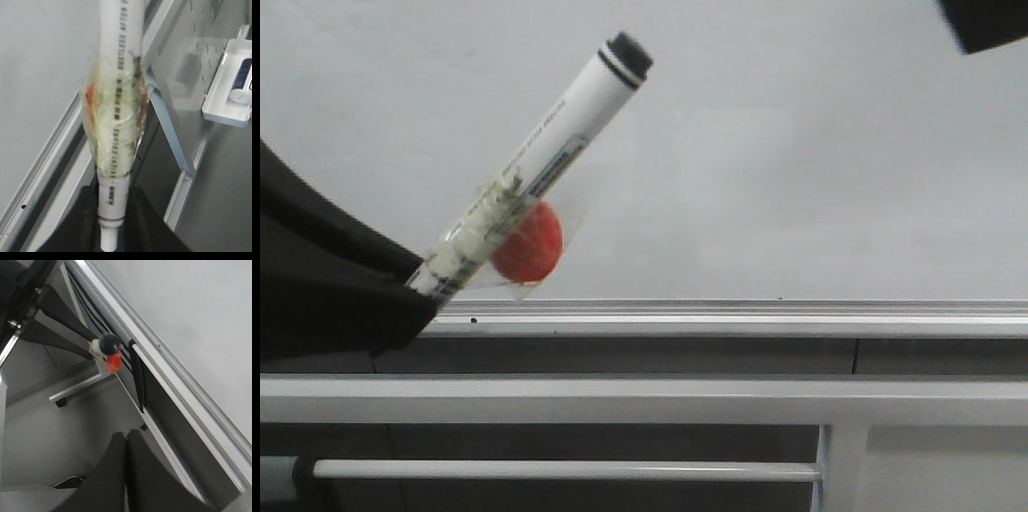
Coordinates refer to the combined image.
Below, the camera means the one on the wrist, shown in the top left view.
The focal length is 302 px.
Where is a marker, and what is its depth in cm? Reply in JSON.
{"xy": [115, 111], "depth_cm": 8.7}
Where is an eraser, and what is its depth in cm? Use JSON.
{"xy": [236, 80], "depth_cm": 57.3}
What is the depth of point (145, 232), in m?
0.082
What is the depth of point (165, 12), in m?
0.327
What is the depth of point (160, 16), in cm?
32.2
